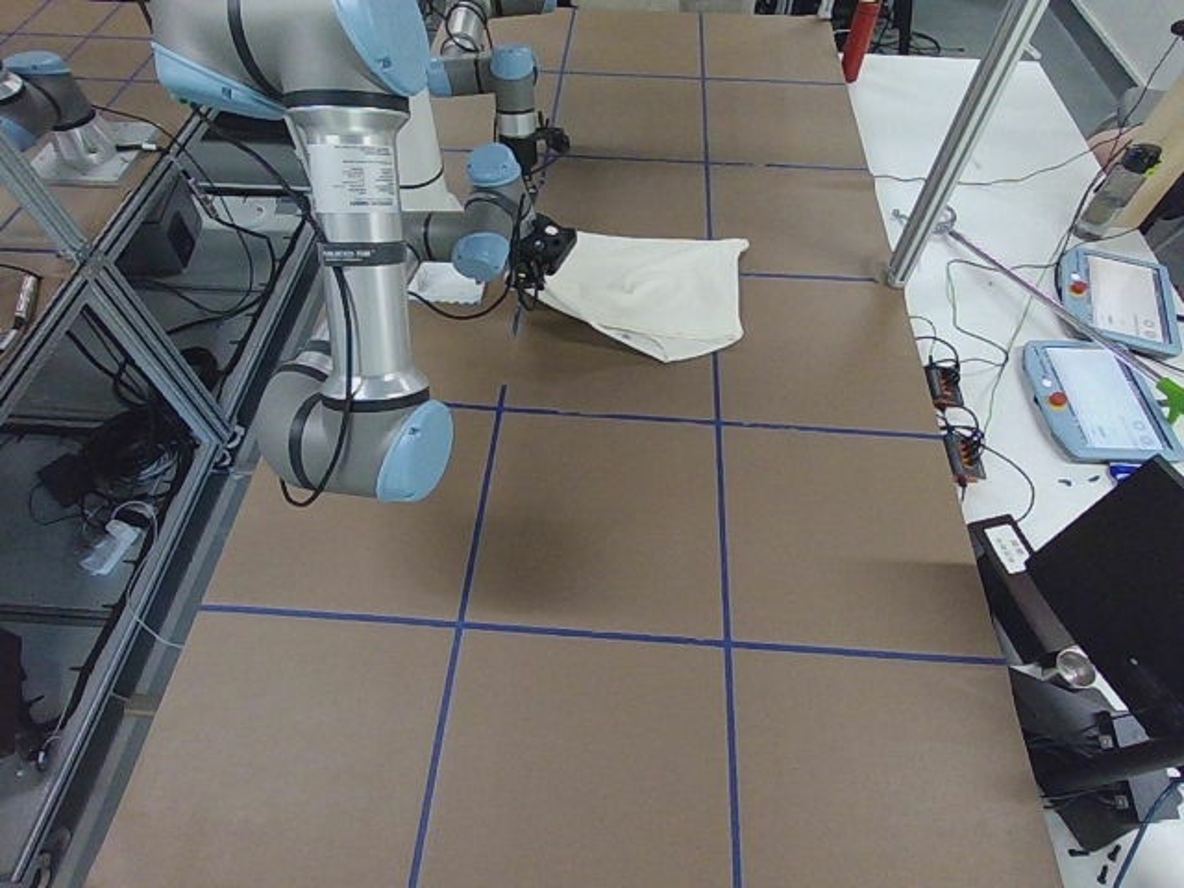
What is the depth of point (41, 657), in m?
1.72
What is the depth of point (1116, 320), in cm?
151.7
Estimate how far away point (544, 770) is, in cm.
91.1
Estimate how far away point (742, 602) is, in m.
1.04
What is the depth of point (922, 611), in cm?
103.5
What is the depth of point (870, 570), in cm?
107.5
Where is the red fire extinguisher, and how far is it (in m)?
(855, 54), 2.065 m
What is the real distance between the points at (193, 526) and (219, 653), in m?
1.19
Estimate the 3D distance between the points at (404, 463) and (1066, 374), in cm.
137.4
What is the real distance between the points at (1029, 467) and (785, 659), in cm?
68.5
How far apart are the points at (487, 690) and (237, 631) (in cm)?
38.8
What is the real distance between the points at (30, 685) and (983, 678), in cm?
207.2
